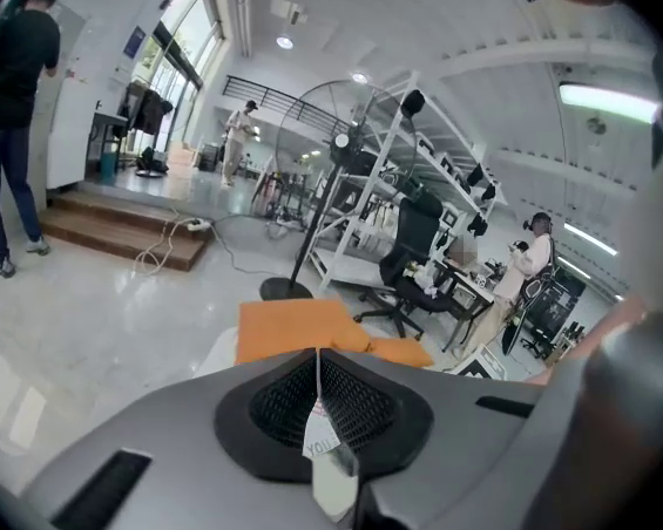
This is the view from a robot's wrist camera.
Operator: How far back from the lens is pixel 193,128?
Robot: roughly 3.586 m
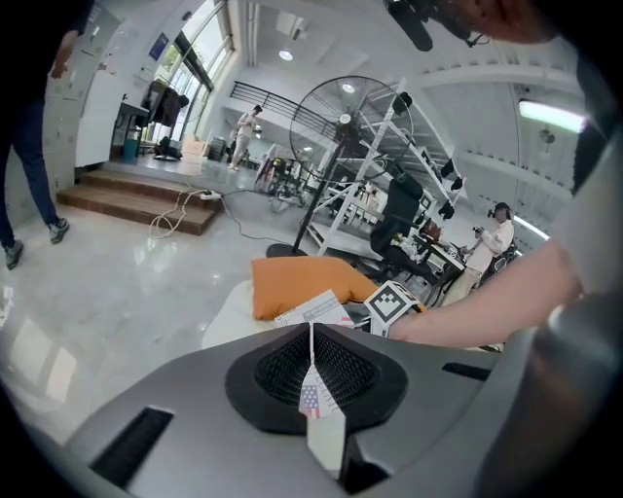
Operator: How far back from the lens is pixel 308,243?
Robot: roughly 1.676 m
